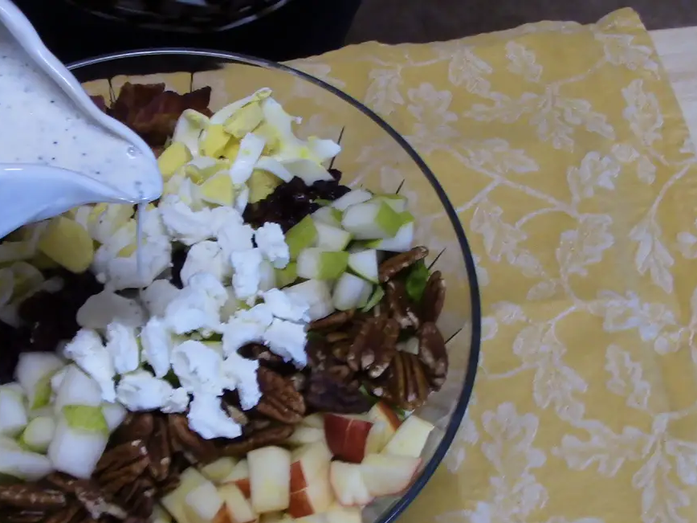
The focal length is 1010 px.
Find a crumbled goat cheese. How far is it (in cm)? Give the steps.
Position in the image: (92, 359)
Opposite edges: (77, 333), (113, 401)
Span in pixels = sqrt((113 - 77)^2 + (401 - 333)^2) = 77 px
Real span ≈ 3.2 cm
Depth = focal length * real span / span in pixels = 1010 * 3.2 / 77 = 42.0 cm
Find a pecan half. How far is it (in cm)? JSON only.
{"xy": [29, 496], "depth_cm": 39.3}
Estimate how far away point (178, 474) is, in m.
0.413
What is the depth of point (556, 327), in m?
0.494
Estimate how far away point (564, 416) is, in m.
0.474
